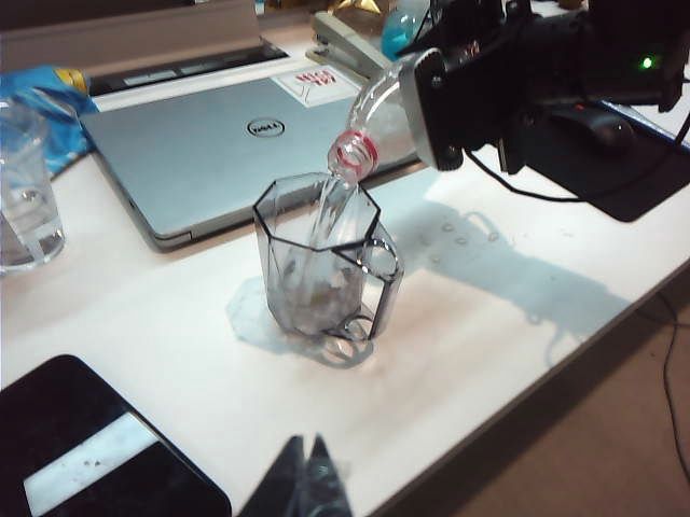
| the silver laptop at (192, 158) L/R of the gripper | left |
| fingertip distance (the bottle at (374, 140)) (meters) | 0.260 |
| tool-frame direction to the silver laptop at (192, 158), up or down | down |
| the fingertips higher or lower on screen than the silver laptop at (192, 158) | lower |
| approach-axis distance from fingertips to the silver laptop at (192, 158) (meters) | 0.404 |
